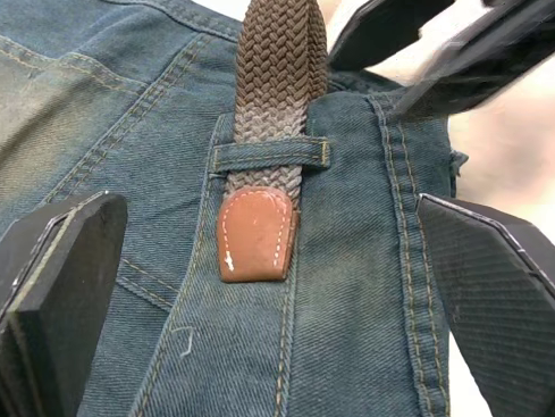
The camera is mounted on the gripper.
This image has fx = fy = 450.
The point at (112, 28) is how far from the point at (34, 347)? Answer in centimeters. Around 29 cm
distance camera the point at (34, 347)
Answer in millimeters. Around 61 mm
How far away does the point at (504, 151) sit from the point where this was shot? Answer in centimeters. Around 27 cm
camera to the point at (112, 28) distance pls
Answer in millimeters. Around 296 mm
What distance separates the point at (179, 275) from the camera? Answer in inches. Around 8 in
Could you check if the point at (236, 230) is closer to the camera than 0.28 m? Yes
